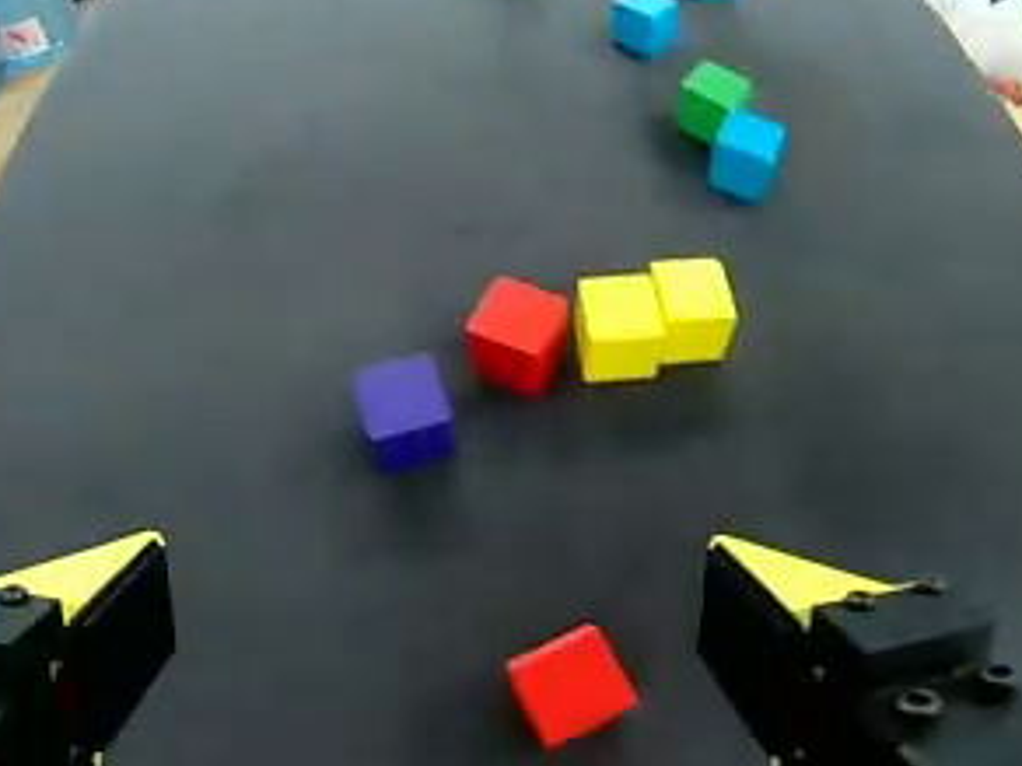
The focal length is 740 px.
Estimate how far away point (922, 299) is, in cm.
30.3
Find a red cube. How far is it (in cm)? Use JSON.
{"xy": [519, 330], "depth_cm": 28.0}
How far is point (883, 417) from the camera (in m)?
0.268
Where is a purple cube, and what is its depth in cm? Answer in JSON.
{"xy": [404, 400], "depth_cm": 26.5}
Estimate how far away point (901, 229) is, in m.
0.330
